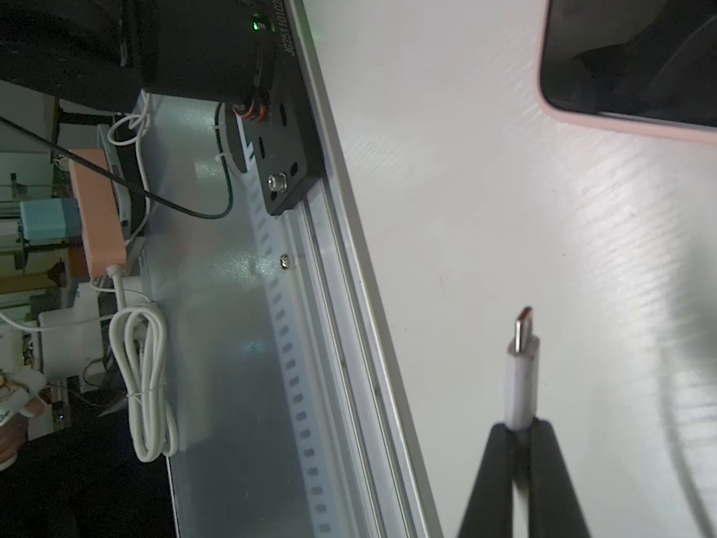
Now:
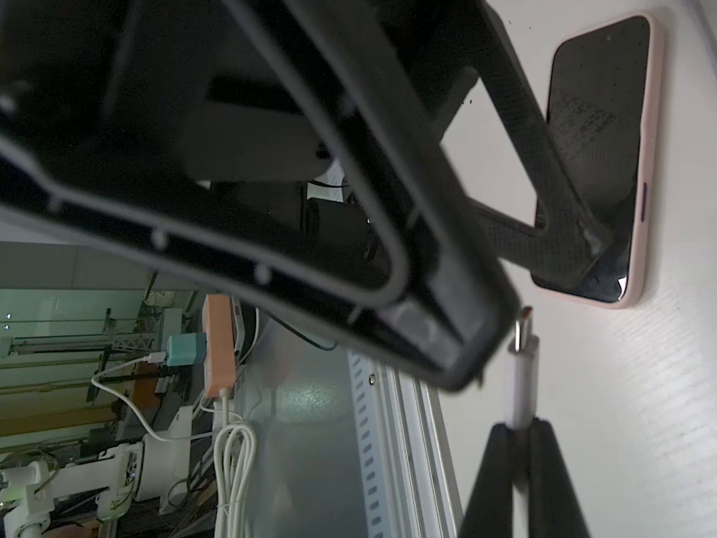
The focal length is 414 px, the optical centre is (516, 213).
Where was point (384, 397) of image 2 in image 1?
[302, 283]
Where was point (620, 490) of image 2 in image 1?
[696, 460]
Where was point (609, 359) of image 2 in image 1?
[692, 236]
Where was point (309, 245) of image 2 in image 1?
moved
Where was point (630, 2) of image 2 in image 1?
out of view
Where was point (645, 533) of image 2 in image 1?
out of view
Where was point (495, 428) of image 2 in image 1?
on the gripper
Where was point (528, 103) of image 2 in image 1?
moved
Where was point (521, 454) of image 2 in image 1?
on the gripper
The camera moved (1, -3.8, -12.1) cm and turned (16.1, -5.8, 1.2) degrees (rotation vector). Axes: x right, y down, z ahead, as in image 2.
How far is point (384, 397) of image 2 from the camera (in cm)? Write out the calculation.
Same point in image 1: (302, 283)
Lens distortion: small, but non-square pixels can throw off triangulation
Depth ≈ 38.0 cm
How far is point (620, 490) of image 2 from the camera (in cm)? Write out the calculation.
Same point in image 1: (696, 460)
Lens distortion: small, but non-square pixels can throw off triangulation
Depth ≈ 21.0 cm
